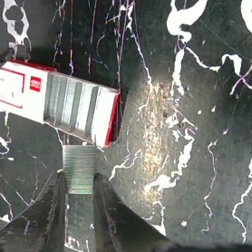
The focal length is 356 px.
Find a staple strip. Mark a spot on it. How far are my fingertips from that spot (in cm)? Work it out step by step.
Where the fingertips would meet: at (81, 185), depth ≈ 14.9 cm
Staple strip: at (80, 164), depth ≈ 14.2 cm
Ahead = object depth − fingertip depth = 14.2 − 14.9 = -0.7 cm
Right of the fingertips ≈ -0.1 cm
Down from the fingertips ≈ -0.9 cm
Total distance = √(ahead² + right² + down²) = √((-0.7)² + (-0.1)² + (-0.9)²) = 1.1 cm
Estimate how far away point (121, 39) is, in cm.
22.3
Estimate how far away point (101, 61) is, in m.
0.234
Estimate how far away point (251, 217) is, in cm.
20.7
